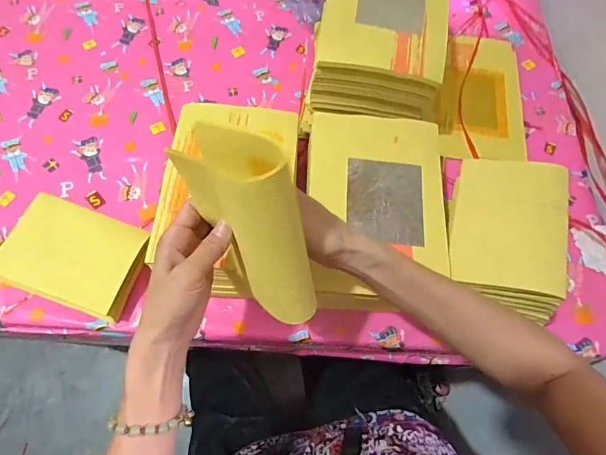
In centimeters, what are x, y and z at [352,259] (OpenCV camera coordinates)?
(4.3, 2.8, 33.8)

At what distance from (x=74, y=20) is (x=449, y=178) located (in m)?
0.672

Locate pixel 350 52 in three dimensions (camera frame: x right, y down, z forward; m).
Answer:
(0.060, -0.221, 0.490)

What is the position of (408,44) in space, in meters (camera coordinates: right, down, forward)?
(0.136, -0.238, 0.506)

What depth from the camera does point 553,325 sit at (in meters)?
0.508

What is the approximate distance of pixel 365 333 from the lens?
0.485m

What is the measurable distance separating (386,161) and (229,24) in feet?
1.346

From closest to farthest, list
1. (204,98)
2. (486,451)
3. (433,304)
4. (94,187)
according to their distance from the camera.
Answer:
(433,304) → (94,187) → (204,98) → (486,451)

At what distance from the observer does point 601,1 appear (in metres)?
0.634

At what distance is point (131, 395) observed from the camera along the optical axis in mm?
296

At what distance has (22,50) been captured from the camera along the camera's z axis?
60.9cm

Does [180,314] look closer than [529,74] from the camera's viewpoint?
Yes

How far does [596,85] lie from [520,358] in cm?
49.3

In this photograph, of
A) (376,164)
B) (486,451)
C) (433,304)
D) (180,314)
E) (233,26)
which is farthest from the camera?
(486,451)

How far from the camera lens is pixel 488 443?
0.800 meters

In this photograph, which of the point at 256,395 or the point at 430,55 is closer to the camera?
the point at 430,55

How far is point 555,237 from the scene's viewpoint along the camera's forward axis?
42.9 cm

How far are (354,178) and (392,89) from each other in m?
0.144

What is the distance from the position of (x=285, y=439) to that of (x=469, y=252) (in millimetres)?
376

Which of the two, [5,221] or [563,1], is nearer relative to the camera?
[5,221]

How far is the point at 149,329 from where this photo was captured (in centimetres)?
30.4

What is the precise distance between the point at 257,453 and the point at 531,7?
2.942 feet

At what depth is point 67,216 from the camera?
0.473 m
